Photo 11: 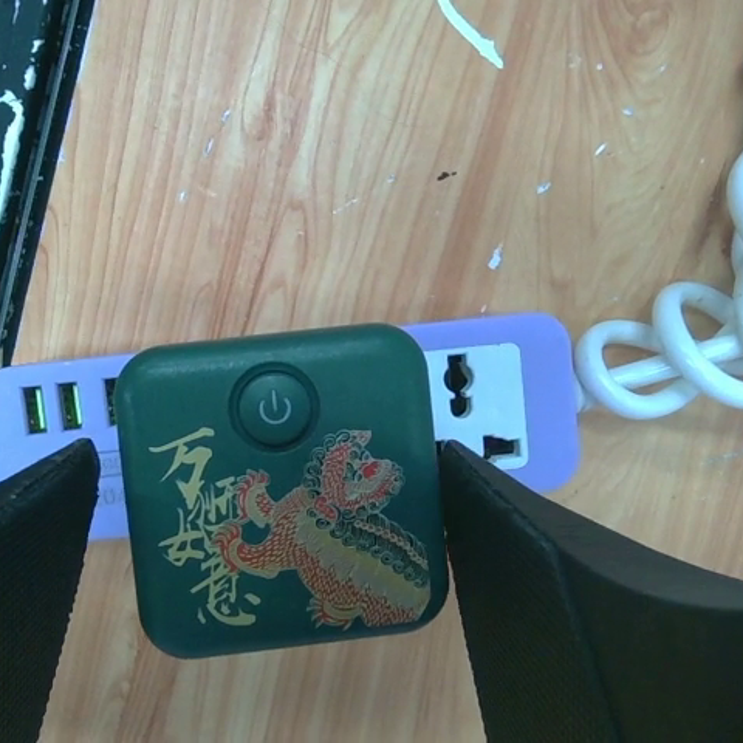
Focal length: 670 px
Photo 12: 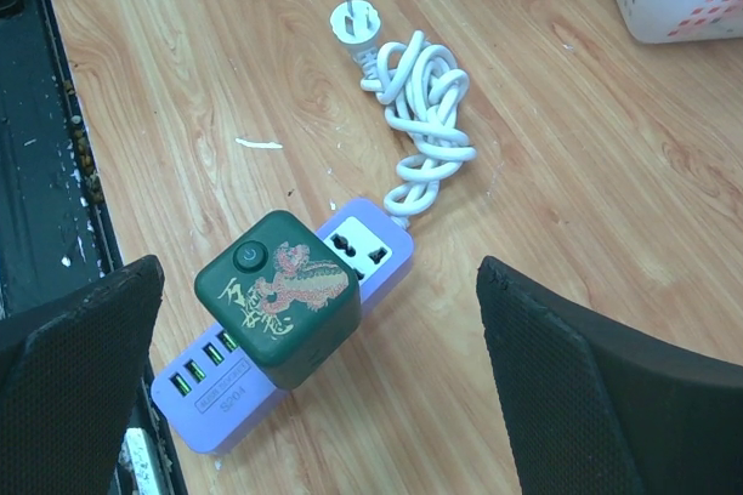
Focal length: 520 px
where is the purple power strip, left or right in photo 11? Left.
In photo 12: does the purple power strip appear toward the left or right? Left.
